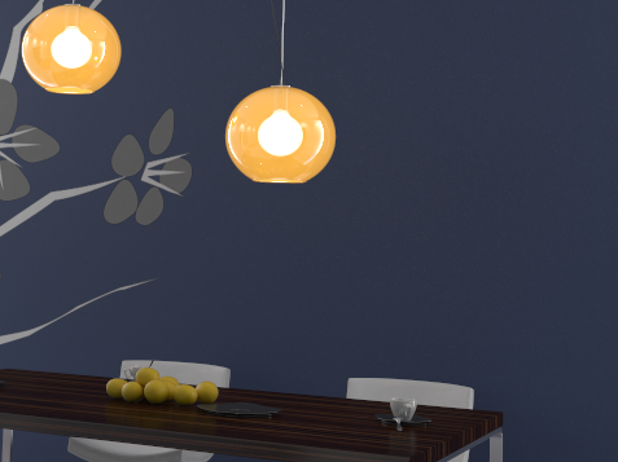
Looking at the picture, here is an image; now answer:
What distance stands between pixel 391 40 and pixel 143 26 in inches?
51.1

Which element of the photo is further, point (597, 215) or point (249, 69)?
point (249, 69)

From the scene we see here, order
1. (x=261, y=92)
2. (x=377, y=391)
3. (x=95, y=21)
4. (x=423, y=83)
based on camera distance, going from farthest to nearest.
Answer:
(x=423, y=83) → (x=377, y=391) → (x=95, y=21) → (x=261, y=92)

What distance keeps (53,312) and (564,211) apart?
2.56 metres

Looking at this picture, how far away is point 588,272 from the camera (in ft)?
16.0

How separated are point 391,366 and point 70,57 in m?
2.11

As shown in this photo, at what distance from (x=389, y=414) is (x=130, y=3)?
2830 mm

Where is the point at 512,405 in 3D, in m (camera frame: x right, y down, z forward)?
(0.84, 0.73, 4.98)

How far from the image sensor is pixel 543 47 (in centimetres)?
498

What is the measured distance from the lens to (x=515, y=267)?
4994 mm

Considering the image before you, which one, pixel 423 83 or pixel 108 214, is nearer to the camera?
pixel 423 83

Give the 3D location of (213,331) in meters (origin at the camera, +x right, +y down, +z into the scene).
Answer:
(-0.46, 0.48, 5.48)

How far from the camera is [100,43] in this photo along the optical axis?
392 cm

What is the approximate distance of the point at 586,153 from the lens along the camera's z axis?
491 cm

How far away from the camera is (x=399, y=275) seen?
517 cm

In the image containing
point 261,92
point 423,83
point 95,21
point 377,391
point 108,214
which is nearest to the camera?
point 261,92

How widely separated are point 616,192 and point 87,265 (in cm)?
254

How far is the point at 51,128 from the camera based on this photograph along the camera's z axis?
5857 millimetres

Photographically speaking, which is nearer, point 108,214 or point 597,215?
point 597,215

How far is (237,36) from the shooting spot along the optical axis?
549 cm

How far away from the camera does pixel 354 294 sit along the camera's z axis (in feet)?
17.2

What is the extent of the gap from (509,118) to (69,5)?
2.02 metres

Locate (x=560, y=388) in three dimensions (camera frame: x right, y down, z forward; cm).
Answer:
(102, 64, 492)
